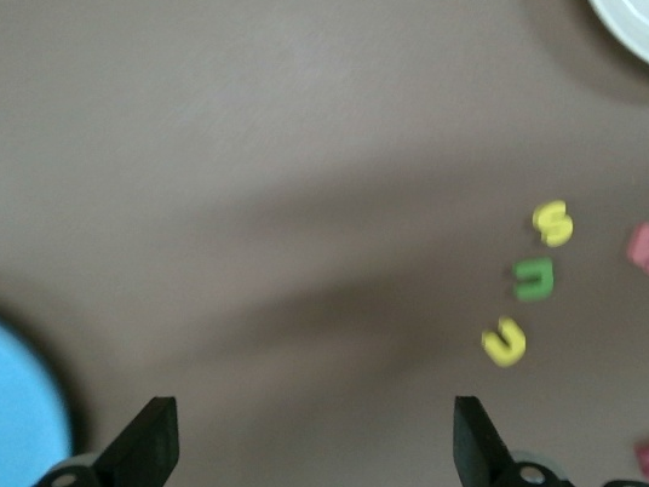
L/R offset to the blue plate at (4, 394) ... 20.0 cm left
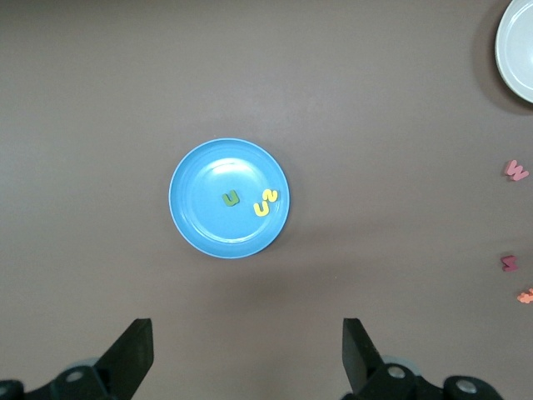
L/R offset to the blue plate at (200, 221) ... 10.7 cm left
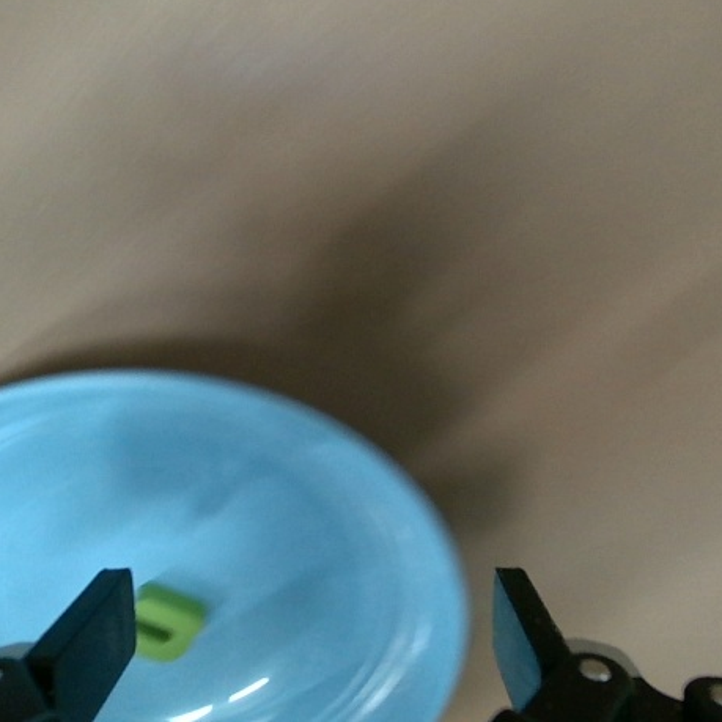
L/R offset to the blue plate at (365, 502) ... 1.4 cm right
